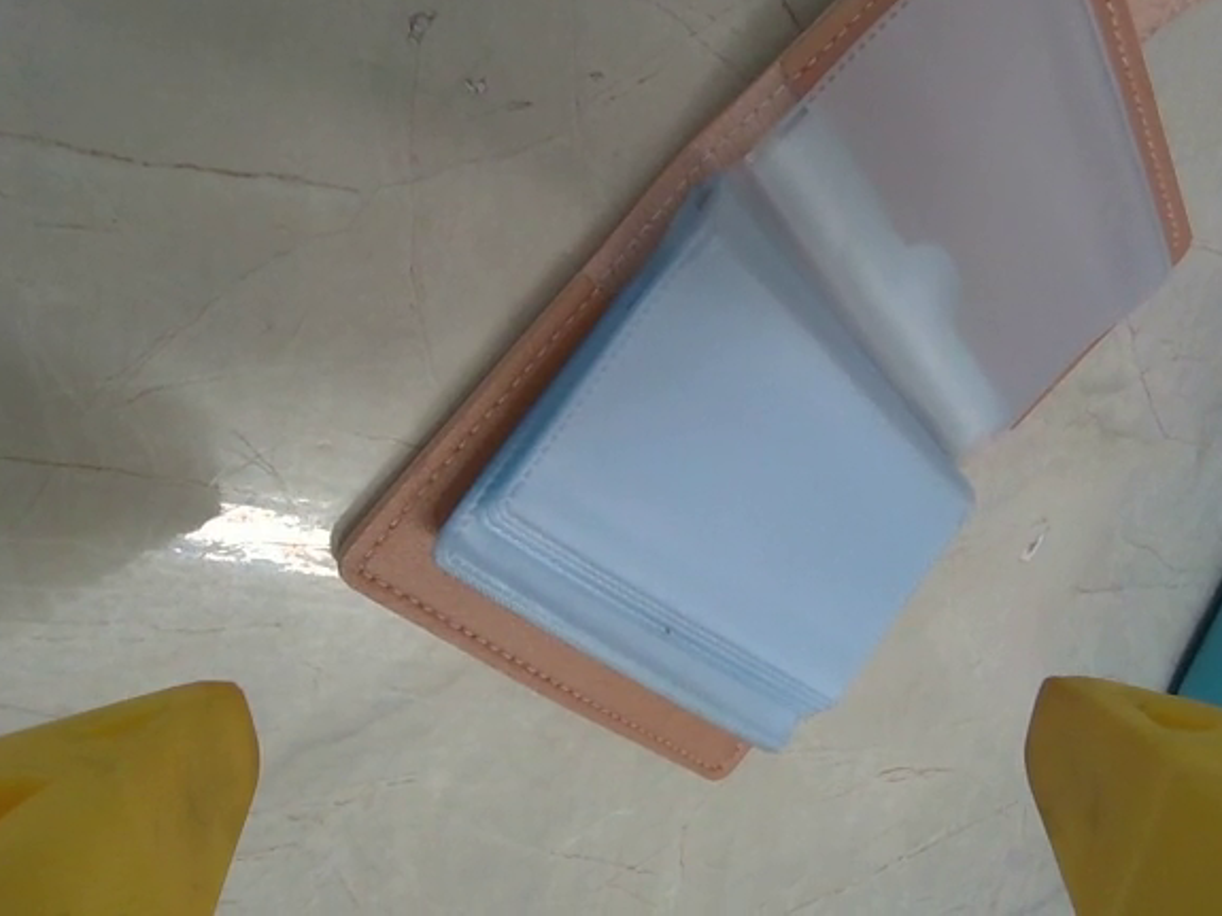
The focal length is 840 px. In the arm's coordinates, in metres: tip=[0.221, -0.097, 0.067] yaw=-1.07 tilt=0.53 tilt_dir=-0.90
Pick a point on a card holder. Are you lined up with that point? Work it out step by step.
Card holder: at (385, 553)
Where the gripper would land: (504, 564)
Error right in the image ≈ -0.015 m
Error up in the image ≈ 0.000 m
Image right, in the arm's axes = (cos(yaw), sin(yaw)) = (cos(-1.07), sin(-1.07)) = (0.480, -0.877)
Image up, in the arm's axes = (-sin(yaw), cos(yaw)) = (0.877, 0.480)
Move = error right · image right + error up · image up = -0.015 · (0.480, -0.877) + 0.000 · (0.877, 0.480) = (-0.007, 0.013) m
Target = tip + move = (0.221, -0.097) + (-0.007, 0.013) = (0.214, -0.084) m
Length of the move = √((-0.007)² + 0.013²) = 0.015 m
Lined up (within 0.02 m)? 0.015 < 0.02, so yes
